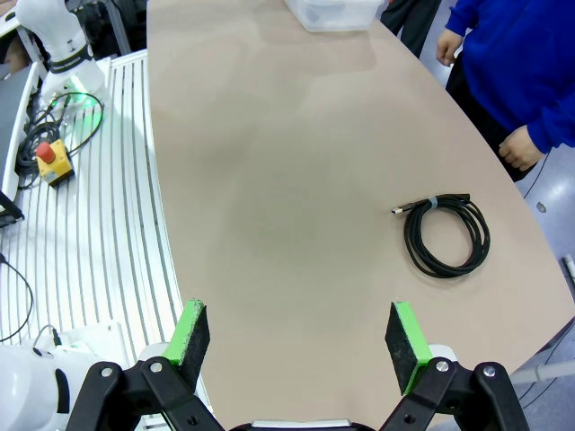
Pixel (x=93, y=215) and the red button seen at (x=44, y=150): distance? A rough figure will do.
7 in

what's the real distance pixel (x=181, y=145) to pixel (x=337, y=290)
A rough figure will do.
13 in

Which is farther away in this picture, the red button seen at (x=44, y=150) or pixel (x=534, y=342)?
The red button seen at (x=44, y=150)

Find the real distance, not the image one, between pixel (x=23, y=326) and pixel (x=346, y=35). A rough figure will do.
38 in

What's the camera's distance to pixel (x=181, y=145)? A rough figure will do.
20 in

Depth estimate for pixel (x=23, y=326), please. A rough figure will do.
19 in

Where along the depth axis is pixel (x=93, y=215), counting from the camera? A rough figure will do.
24 in

